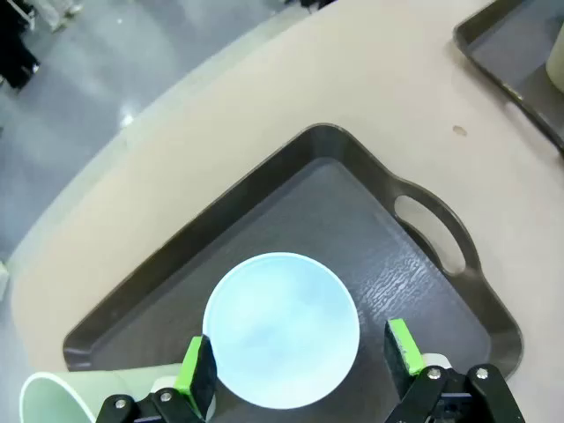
camera range to the bowl at (280, 330): 21.8 cm.
point (189, 18) compared to the tray at (401, 278), nearer: The tray at (401, 278).
far object point (312, 263) vs point (321, 113): Point (321, 113).
distance camera to point (189, 47): 158.8 cm.
